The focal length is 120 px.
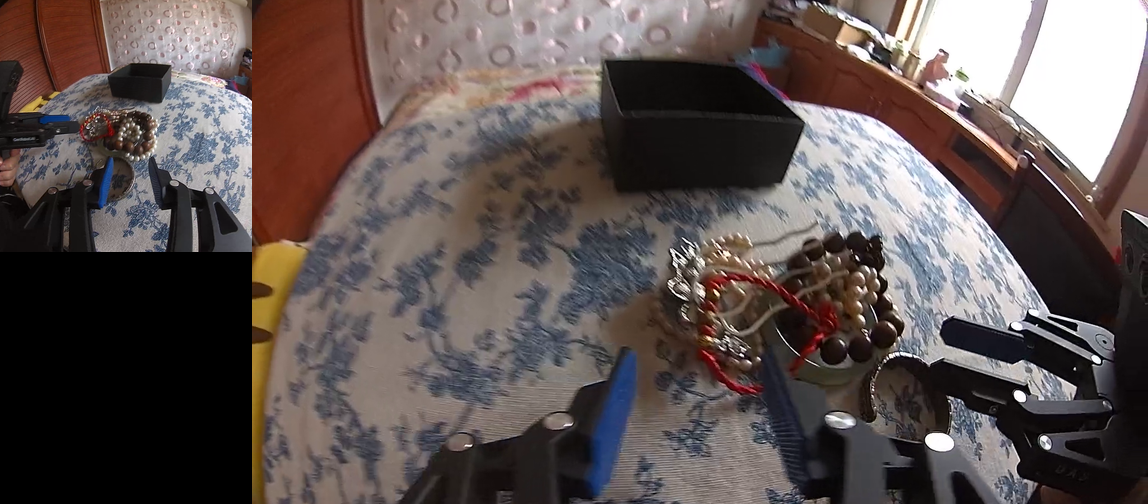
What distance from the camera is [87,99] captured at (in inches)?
12.56

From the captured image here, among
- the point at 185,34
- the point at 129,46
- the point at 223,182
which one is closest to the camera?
the point at 223,182

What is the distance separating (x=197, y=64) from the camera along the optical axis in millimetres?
1579

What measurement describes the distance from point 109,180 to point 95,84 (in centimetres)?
37.6

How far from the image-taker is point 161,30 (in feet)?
4.733

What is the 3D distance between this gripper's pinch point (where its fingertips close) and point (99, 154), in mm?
65

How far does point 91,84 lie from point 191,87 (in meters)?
0.329

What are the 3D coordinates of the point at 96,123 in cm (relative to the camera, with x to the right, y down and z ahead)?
(-5.4, -0.5, 21.8)

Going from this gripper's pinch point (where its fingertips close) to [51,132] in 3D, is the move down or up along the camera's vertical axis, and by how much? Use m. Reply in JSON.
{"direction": "up", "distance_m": 0.035}

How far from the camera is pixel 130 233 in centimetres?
8.7

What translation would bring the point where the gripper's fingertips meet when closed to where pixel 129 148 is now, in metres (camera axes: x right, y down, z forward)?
(-0.002, -0.014, 0.021)

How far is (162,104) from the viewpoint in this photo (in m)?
0.244

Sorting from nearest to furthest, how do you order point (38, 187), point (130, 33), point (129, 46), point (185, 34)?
point (38, 187) < point (185, 34) < point (130, 33) < point (129, 46)

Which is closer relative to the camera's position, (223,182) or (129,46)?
(223,182)

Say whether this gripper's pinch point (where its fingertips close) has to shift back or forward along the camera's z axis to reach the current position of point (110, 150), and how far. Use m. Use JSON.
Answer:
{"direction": "forward", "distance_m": 0.032}

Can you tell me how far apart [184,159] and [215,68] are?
2.191m

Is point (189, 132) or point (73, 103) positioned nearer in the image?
point (189, 132)

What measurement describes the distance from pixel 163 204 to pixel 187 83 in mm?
353

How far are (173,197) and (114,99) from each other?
261mm

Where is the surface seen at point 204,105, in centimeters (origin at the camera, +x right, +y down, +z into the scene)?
(17.6, -4.9, 22.6)

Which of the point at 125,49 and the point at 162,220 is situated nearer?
the point at 162,220

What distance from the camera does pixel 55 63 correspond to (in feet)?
2.480

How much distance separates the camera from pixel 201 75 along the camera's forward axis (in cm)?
110.1

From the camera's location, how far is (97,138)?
0.610 feet

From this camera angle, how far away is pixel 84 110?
0.275 m

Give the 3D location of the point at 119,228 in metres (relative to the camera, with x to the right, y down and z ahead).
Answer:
(-0.009, 0.109, 0.092)

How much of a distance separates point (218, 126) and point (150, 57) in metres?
2.127
